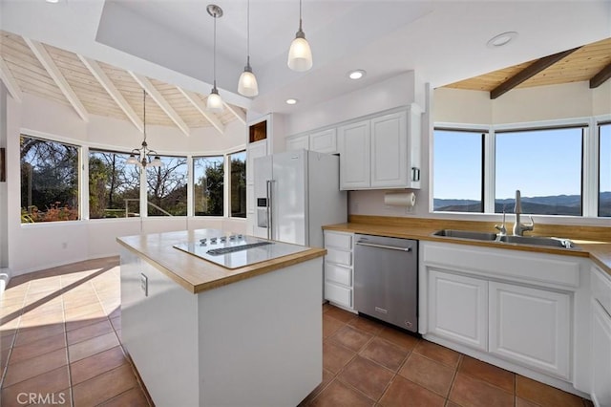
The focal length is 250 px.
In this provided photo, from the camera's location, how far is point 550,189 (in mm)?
3605

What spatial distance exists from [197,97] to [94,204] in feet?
10.0

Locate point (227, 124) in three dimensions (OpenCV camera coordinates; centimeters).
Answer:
(-179, -181, 578)

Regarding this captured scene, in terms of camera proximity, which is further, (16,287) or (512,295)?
(16,287)

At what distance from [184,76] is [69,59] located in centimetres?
248

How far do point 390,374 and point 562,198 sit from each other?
370 centimetres

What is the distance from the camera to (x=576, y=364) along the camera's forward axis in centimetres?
161

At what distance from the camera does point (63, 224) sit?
4.58 metres

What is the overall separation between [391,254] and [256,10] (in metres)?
2.60

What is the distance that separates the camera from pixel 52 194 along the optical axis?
176 inches

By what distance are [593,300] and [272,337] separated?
1.93 m

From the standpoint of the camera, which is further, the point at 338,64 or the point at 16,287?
the point at 16,287

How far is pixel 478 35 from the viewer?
203cm

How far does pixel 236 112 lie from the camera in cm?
457

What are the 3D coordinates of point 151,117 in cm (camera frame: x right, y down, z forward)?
(-341, -191, 557)

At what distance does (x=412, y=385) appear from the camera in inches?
67.9

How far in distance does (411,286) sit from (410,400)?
885 millimetres

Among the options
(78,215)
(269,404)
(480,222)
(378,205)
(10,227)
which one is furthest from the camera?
(78,215)

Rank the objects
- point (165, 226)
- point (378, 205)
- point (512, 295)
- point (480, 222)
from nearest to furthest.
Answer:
point (512, 295), point (480, 222), point (378, 205), point (165, 226)

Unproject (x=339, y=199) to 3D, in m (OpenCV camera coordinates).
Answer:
(0.44, -0.06, 3.30)

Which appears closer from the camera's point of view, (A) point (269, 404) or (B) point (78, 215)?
(A) point (269, 404)

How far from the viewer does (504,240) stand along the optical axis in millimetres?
2232

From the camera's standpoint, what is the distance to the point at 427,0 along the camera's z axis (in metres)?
1.75
